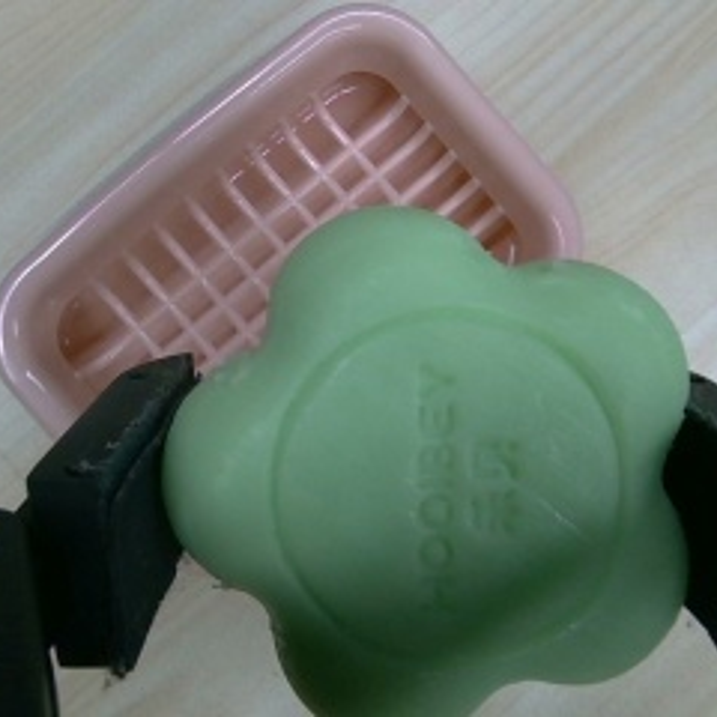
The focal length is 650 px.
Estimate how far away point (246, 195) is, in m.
0.16
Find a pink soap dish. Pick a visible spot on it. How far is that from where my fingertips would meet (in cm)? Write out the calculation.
Where the fingertips would meet: at (408, 395), depth ≈ 11.2 cm
Pink soap dish: at (357, 126), depth ≈ 16.5 cm
Forward = object depth − fingertip depth = 16.5 − 11.2 = 5.3 cm
Right of the fingertips ≈ -0.8 cm
Down from the fingertips ≈ -6.5 cm
Straight-line distance = √(forward² + right² + down²) = √(5.3² + (-0.8)² + (-6.5)²) = 8.4 cm
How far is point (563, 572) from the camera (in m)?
0.07
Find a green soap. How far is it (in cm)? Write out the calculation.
Location: (416, 455)
Opposite edges: (165, 461), (661, 461)
Size in the image = 661 − 165 = 496 px
True size ≈ 5.8 cm
Depth = focal length × true size / size in the image = 650 × 5.8 / 496 = 7.6 cm
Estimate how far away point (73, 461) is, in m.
0.07
